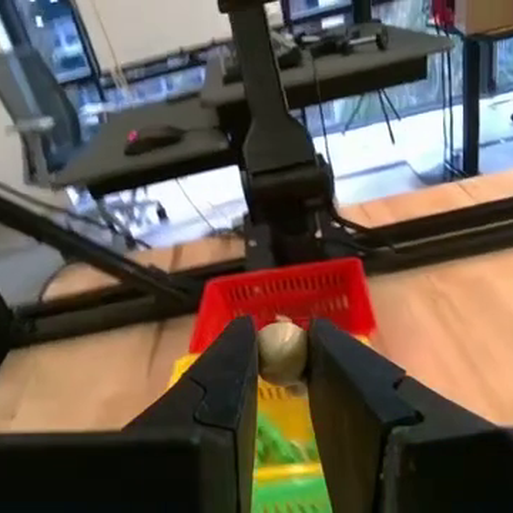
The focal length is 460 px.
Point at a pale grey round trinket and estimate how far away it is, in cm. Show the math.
Pixel: (281, 346)
Opposite edges: (282, 317), (282, 385)
Apparent size = 385 - 317 = 68 px
Actual size ~ 1.5 cm
Depth = focal length * actual size / apparent size = 460 * 1.5 / 68 = 10.1 cm
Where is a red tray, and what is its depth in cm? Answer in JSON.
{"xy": [285, 301], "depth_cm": 46.6}
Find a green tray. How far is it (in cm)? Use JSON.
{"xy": [289, 493], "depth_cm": 26.2}
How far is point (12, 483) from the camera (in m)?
0.04
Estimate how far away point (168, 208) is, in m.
2.87
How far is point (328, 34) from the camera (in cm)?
98.7
